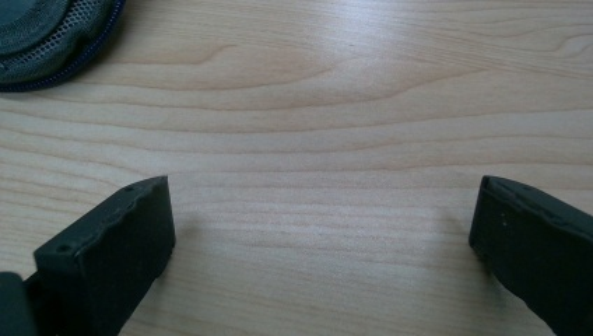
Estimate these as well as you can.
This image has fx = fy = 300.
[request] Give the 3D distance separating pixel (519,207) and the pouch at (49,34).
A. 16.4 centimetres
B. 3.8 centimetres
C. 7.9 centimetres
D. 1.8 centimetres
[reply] A. 16.4 centimetres
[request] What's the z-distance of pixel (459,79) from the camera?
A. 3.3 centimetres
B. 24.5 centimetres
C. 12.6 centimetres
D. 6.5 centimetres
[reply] C. 12.6 centimetres
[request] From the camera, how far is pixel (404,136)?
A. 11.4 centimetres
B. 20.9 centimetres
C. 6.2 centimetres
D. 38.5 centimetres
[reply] A. 11.4 centimetres
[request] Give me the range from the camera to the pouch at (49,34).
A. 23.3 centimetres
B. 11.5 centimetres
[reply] B. 11.5 centimetres
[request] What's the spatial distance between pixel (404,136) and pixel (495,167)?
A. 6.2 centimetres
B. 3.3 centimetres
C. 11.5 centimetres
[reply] B. 3.3 centimetres
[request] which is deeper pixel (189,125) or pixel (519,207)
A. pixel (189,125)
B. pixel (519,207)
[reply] A. pixel (189,125)
